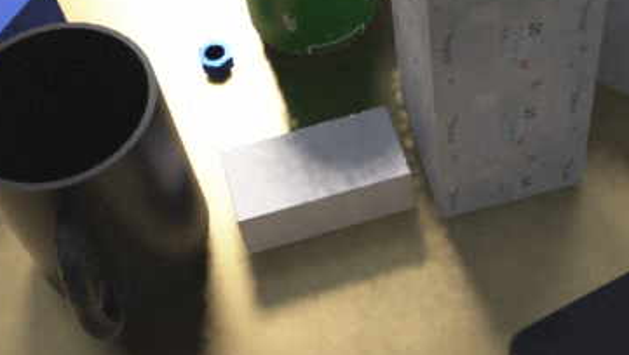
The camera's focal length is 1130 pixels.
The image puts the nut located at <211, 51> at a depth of 57.3 cm.
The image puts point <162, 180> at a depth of 45.8 cm.
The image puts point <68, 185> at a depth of 42.2 cm.
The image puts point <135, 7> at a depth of 60.1 cm.
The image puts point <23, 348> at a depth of 50.0 cm.
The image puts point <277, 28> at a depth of 55.3 cm.
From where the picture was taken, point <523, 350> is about 45.9 cm away.
